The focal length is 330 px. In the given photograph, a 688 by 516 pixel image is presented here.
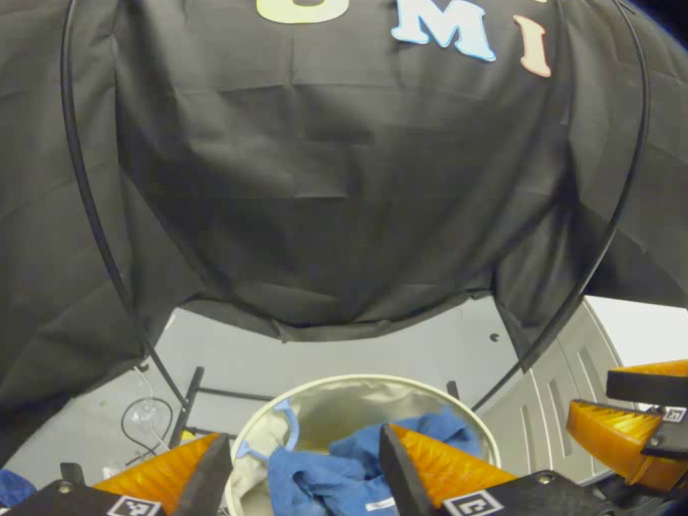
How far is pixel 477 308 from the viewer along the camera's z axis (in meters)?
1.249

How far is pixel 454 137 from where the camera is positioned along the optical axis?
2.563 ft

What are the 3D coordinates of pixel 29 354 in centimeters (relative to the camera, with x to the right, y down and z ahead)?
(-91.9, 31.9, 56.2)

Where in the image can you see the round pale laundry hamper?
(345, 390)

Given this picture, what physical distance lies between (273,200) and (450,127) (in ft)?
1.774

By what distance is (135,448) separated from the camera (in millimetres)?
689

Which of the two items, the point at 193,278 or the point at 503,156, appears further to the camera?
the point at 193,278

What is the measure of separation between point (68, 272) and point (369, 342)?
102.6 cm

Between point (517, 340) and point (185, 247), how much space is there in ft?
4.445

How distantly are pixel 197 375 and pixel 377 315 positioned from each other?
65.4 cm

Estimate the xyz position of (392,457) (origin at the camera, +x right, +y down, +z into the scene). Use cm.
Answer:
(2.3, 8.9, 10.4)

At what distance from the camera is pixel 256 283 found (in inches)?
40.29

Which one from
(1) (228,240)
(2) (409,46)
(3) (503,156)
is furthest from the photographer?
(1) (228,240)

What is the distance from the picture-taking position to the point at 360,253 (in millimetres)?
941

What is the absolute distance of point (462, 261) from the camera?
981 millimetres

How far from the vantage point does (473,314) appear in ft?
4.045

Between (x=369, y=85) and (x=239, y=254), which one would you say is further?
(x=239, y=254)

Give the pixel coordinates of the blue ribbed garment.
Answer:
[322,490]

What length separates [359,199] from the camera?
0.859 meters
